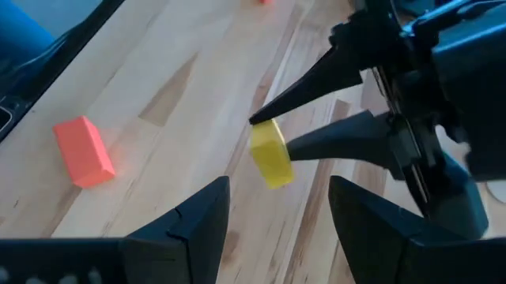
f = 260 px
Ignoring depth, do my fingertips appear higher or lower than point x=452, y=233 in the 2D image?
The fingertips are higher in the 2D image.

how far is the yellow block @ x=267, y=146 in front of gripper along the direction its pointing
I'd say 4.1 cm.

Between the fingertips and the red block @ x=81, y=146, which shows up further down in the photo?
The fingertips are further down in the photo.

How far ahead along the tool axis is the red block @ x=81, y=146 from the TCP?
12.5 cm in the pointing direction.

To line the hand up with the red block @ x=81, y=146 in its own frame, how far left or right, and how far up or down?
The gripper should go 17.6 cm left and 3.1 cm down.

